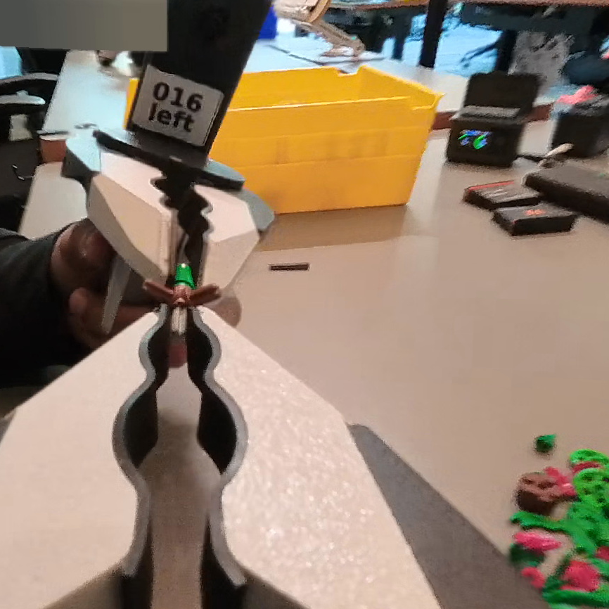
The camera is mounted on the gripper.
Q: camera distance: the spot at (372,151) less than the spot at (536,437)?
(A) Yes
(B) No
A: B
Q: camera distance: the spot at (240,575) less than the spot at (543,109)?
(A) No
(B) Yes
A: B
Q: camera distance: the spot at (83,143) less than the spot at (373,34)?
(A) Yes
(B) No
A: A
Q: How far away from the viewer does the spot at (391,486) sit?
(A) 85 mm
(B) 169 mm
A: A
